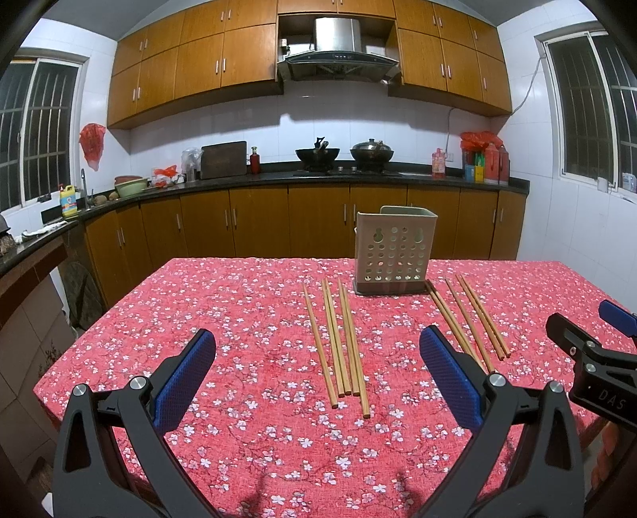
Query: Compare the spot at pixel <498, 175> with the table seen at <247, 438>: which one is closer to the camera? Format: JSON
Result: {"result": "table seen at <247, 438>"}
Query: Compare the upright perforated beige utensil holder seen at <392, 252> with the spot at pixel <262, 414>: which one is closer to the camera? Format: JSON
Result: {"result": "spot at pixel <262, 414>"}
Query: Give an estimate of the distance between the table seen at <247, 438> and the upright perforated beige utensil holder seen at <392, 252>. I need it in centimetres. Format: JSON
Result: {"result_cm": 34.0}
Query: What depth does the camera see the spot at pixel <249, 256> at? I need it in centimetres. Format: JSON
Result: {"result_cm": 162.9}
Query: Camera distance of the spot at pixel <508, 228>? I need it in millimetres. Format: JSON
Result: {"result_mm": 1569}
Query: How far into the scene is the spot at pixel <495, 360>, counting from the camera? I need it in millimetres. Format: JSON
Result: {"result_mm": 243}
